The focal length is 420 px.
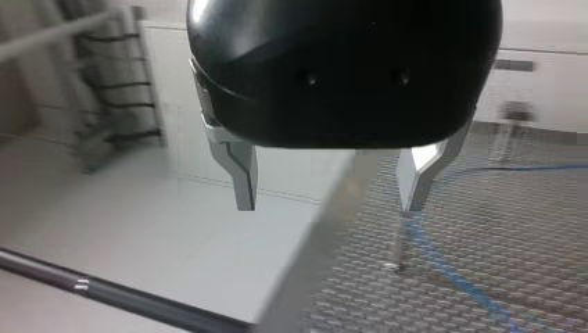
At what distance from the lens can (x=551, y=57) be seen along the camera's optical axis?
1.165 meters

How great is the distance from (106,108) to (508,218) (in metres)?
1.974

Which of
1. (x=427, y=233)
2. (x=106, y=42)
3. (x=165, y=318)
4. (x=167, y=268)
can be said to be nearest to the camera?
(x=165, y=318)

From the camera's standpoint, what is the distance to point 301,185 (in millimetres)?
1759

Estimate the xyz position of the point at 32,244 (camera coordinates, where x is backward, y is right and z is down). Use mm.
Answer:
(-1625, -1023, 251)

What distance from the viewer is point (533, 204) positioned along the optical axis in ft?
2.113

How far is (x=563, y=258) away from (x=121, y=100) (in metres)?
2.019

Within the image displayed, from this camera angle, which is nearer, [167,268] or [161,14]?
[167,268]

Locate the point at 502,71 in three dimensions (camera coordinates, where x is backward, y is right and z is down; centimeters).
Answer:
(-122.9, 59.2, -31.4)

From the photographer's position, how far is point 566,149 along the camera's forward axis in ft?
2.559

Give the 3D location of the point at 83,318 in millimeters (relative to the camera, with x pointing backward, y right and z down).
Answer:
(-1371, -697, 450)

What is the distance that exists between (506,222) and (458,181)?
0.377 ft

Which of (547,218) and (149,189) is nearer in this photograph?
(547,218)

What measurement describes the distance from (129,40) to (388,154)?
1.587 m

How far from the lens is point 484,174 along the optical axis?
0.719 metres

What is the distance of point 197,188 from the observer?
1.918 meters

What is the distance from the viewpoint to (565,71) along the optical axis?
116.8cm

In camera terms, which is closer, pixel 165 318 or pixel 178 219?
pixel 165 318

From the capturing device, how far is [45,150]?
2266mm

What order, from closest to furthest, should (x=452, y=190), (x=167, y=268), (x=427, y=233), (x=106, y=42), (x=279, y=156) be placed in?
1. (x=427, y=233)
2. (x=452, y=190)
3. (x=167, y=268)
4. (x=279, y=156)
5. (x=106, y=42)

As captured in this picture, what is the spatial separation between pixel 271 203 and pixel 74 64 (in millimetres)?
1079

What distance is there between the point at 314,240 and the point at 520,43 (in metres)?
0.975

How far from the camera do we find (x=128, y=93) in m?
2.067
